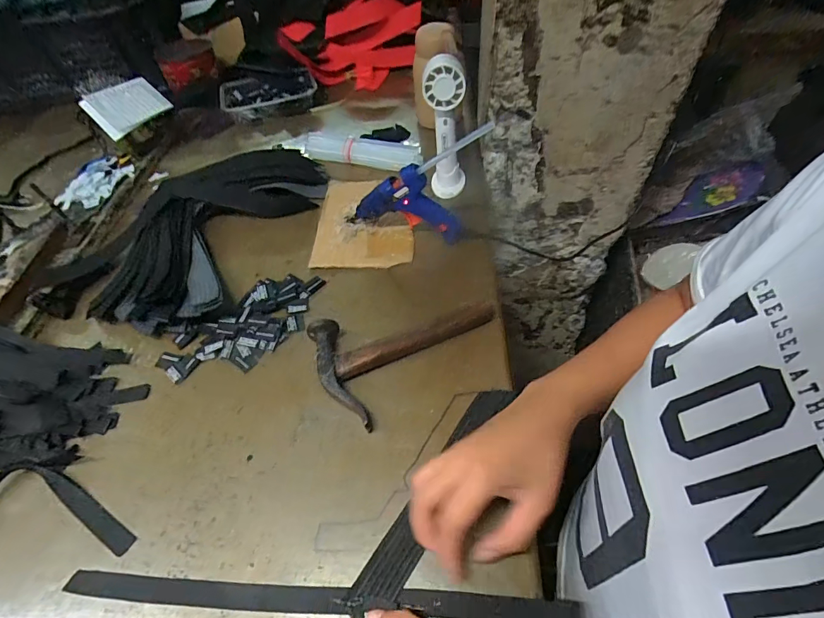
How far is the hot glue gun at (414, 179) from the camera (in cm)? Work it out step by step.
Edges: (347, 220), (494, 122)
True size ≈ 20.2 cm
Size in pixels = sqrt((494 - 347)^2 + (220 - 122)^2) = 177 px
Focal length ≈ 410 px
Depth = focal length * true size / size in pixels = 410 * 20.2 / 177 = 46.8 cm
